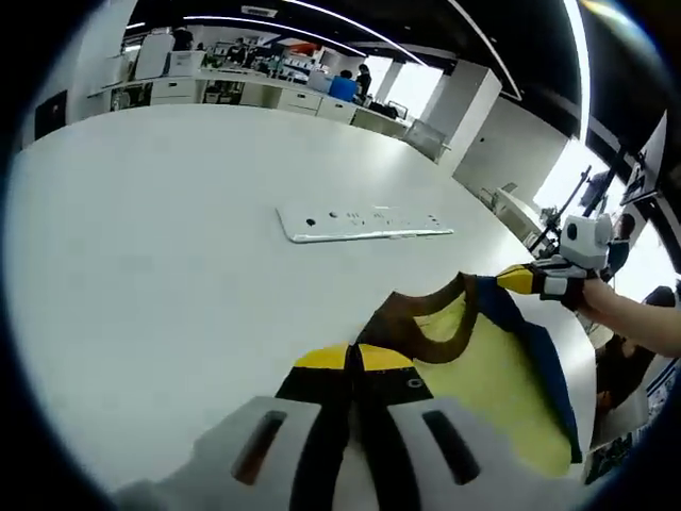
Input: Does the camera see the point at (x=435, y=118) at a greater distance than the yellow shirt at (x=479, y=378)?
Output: yes
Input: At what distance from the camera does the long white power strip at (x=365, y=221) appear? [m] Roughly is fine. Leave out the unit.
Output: 0.27
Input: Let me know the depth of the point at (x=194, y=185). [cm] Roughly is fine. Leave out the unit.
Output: 20
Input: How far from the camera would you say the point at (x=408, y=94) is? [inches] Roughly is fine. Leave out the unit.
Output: 175
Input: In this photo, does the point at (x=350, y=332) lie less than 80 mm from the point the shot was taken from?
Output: no
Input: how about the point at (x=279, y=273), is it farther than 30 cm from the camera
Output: no
